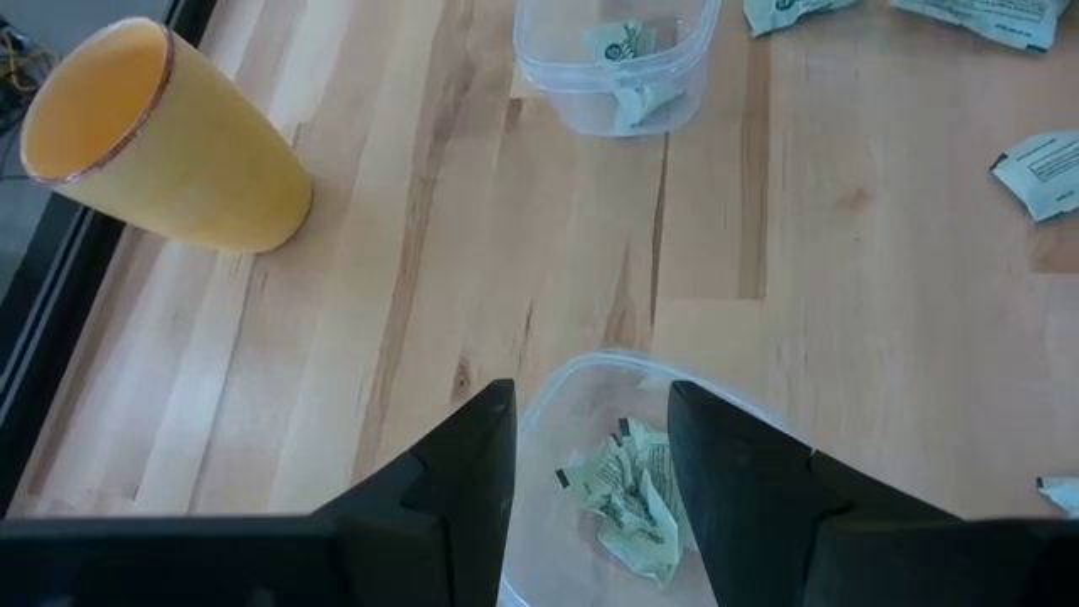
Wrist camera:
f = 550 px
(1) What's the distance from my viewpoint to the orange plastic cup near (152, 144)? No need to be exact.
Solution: 22 cm
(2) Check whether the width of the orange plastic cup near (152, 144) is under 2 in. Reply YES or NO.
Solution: NO
